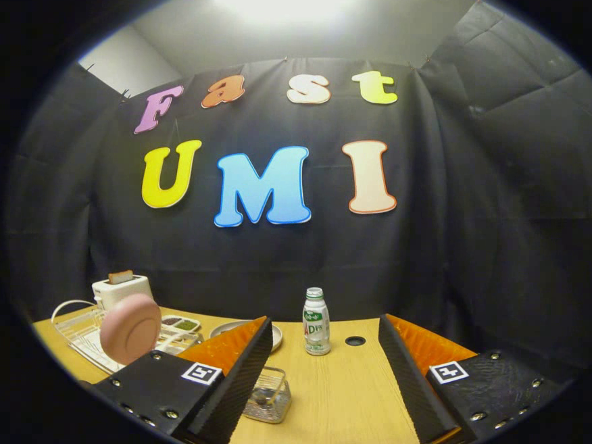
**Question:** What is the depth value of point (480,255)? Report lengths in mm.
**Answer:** 499

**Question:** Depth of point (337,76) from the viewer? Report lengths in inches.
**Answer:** 30.0

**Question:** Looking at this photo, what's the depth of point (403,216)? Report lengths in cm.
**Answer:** 67.6

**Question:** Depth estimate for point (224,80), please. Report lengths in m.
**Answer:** 0.819

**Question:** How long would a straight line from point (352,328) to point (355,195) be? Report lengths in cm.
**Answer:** 48.9

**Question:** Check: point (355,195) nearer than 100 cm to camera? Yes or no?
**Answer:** yes

